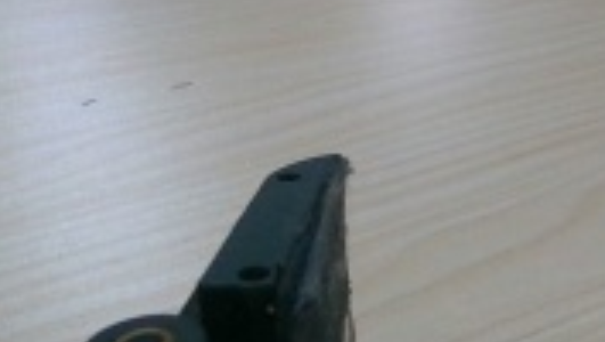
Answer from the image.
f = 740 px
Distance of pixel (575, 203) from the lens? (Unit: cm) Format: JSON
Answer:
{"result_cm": 21.6}
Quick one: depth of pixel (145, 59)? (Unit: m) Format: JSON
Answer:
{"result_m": 0.315}
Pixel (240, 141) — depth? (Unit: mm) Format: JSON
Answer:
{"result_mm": 257}
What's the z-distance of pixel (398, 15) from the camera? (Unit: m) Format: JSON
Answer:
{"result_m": 0.348}
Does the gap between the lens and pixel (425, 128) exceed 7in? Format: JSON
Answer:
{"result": true}
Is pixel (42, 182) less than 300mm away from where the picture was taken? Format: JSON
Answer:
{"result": true}
